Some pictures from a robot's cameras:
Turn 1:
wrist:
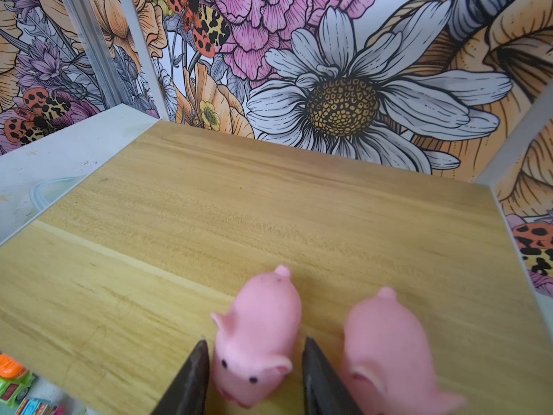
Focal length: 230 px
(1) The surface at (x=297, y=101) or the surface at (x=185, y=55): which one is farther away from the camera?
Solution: The surface at (x=185, y=55).
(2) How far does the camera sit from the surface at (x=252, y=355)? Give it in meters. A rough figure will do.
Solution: 0.07 m.
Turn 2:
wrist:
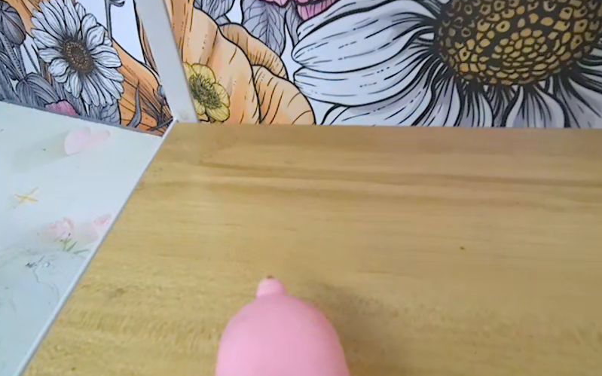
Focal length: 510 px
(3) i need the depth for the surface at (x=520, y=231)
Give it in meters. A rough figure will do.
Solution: 0.16 m.
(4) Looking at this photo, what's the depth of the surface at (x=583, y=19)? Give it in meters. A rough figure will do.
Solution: 0.33 m.
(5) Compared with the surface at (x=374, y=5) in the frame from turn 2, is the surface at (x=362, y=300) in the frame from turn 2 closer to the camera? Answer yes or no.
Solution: Yes.
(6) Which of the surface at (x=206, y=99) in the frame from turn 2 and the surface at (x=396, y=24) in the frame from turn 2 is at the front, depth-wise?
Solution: The surface at (x=396, y=24) in the frame from turn 2.
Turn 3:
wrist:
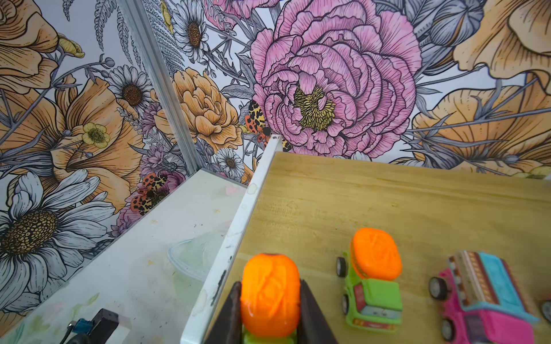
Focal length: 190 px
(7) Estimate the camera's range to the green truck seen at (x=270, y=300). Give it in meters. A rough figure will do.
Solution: 0.07 m.
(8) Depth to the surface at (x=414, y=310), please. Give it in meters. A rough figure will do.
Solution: 0.13 m.
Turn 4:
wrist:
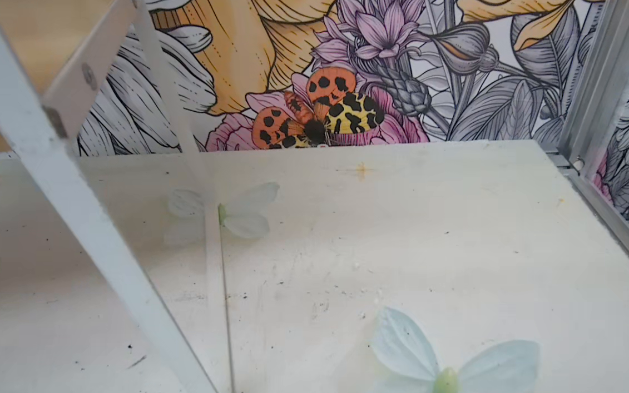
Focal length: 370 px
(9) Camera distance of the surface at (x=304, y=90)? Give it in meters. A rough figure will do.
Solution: 0.44 m.
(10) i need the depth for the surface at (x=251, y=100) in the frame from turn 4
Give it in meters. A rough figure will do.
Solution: 0.45 m.
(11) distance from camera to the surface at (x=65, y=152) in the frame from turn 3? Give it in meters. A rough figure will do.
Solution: 0.47 m.
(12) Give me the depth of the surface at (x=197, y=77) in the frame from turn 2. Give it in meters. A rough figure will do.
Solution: 0.50 m.
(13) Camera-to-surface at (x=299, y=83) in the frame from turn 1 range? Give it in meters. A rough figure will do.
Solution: 0.36 m.
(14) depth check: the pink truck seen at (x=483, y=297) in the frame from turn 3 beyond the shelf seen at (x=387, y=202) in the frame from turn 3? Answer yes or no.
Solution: No.
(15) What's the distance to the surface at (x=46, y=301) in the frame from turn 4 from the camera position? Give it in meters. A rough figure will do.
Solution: 0.29 m.
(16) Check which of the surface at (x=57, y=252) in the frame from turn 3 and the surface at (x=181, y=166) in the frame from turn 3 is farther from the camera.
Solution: The surface at (x=181, y=166) in the frame from turn 3.
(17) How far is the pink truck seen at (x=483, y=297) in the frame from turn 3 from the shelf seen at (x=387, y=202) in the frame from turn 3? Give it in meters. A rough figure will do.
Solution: 0.09 m.
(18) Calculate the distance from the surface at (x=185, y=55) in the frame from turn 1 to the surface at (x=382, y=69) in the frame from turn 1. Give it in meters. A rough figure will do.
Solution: 0.36 m.
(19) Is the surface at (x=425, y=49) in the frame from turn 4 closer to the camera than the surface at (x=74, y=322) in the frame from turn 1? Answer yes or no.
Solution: No.
